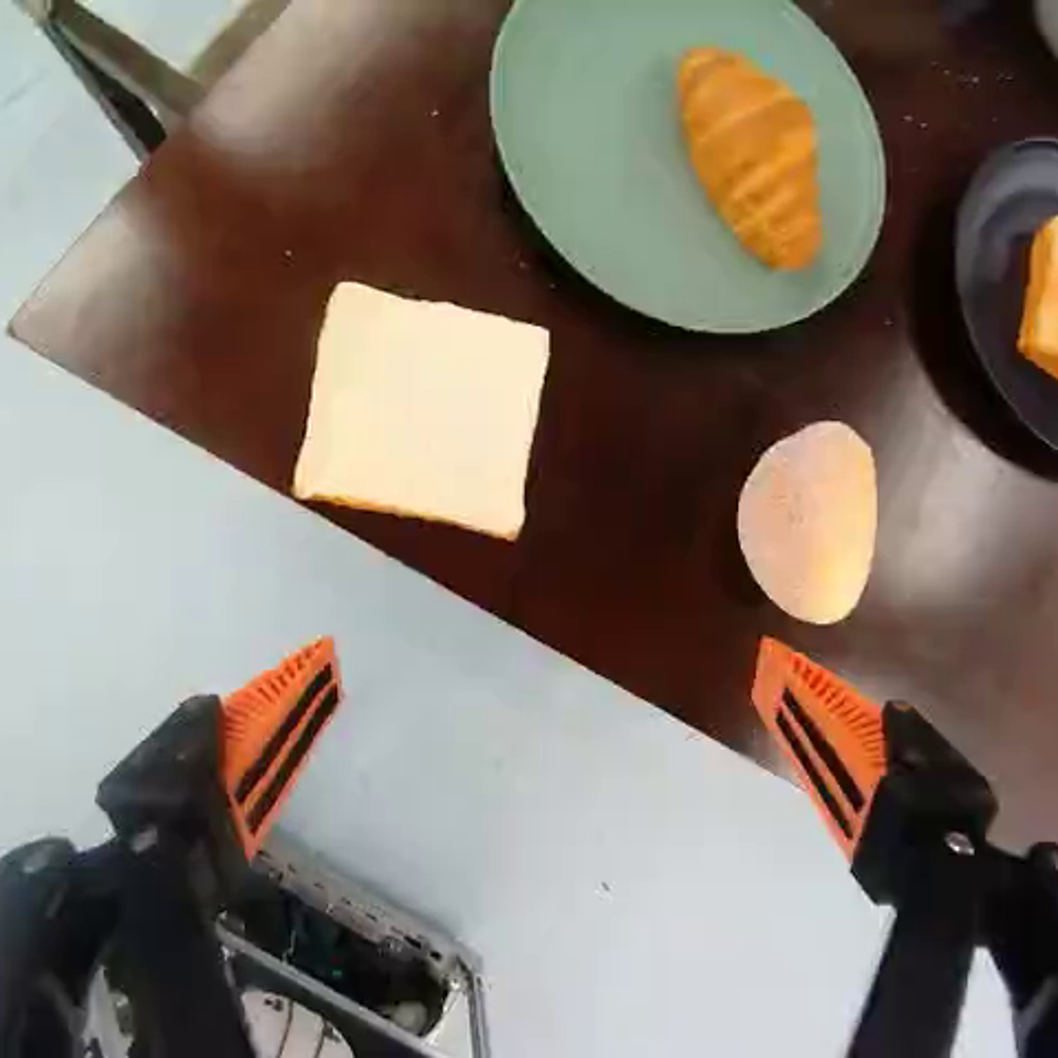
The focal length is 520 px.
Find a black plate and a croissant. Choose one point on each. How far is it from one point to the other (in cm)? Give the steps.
Black plate: pixel (1003, 373), depth ≈ 34.6 cm
Croissant: pixel (752, 157), depth ≈ 28.9 cm
Difference in the image plane ≈ 21.7 cm
Depth difference = 34.6 − 28.9 = 5.7 cm
Distance = √(difference in the image plane² + depth difference²) = √(21.7² + 5.7²) = 22.4 cm
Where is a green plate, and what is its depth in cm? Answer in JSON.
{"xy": [594, 188], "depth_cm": 30.4}
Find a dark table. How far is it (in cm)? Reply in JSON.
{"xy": [673, 653], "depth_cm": 29.2}
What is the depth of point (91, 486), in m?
0.868
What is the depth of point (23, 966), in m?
0.081
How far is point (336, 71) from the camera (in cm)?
28.5
